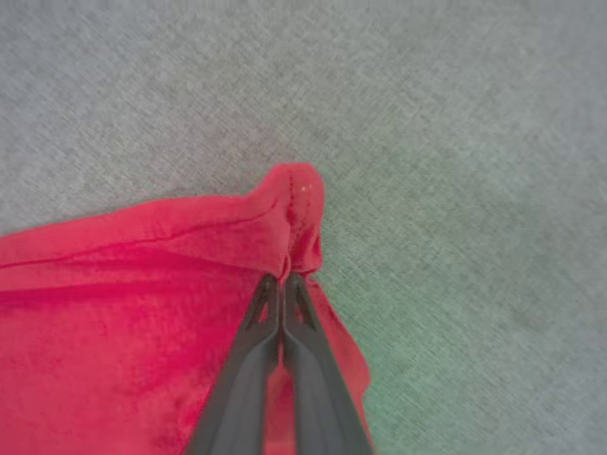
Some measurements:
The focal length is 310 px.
How far does the surface at (504,389) lie from the point of view of this shot? Answer: 114 mm
So how far is the surface at (150,336) from the surface at (380,69)? Answer: 126 mm
What's the camera depth reading for the surface at (165,304)? Answer: 107 mm
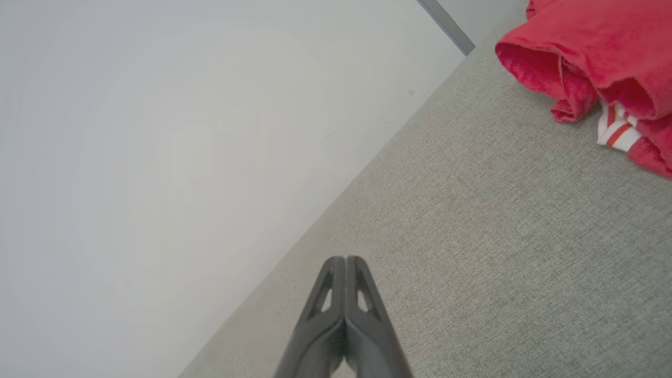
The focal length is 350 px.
How far does the surface at (553,243) lie from the point of view of this shot? Answer: 174 mm
So how far is the surface at (480,231) from the surface at (641,192)? Answer: 81 mm
What's the camera depth reading for the surface at (641,192)? Answer: 157 mm
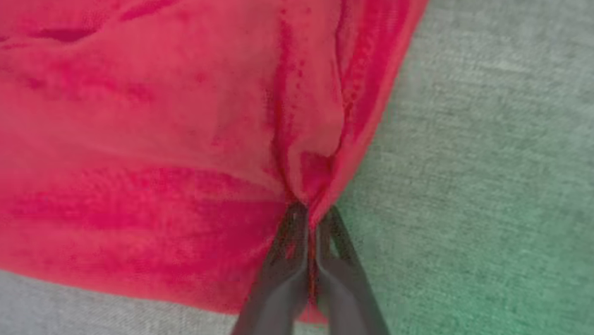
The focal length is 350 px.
How far does the surface at (397,259) lie from the point of view of this shot? Answer: 87 mm
So how far is the surface at (488,18) from the surface at (348,145)? Answer: 40 mm
What's the camera depth reading for the surface at (139,3)? Answer: 85 mm
